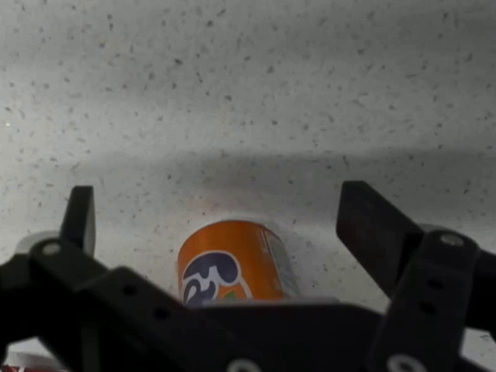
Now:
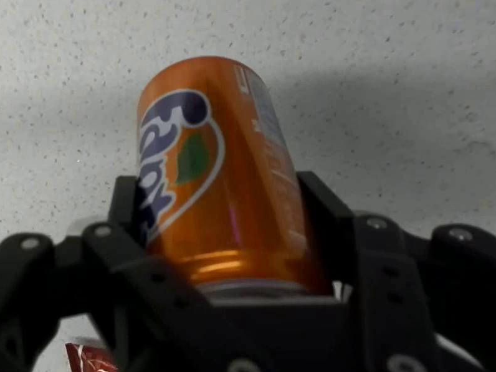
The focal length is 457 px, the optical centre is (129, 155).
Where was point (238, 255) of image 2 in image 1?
moved
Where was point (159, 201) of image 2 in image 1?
moved
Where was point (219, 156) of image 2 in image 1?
moved
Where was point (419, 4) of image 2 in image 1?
out of view
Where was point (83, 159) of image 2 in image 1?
[16, 122]
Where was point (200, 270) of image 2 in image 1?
moved
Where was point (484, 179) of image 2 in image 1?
out of view
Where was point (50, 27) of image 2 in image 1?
out of view
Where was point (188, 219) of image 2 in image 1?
moved
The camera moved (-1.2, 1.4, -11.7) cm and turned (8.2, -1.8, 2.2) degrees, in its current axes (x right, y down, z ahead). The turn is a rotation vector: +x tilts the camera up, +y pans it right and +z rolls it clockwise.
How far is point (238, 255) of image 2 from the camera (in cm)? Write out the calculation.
Match in image 1: it moved, so can't triangulate
Depth ≈ 11.8 cm
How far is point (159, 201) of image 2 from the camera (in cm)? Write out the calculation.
Match in image 1: it moved, so can't triangulate
Depth ≈ 13.8 cm
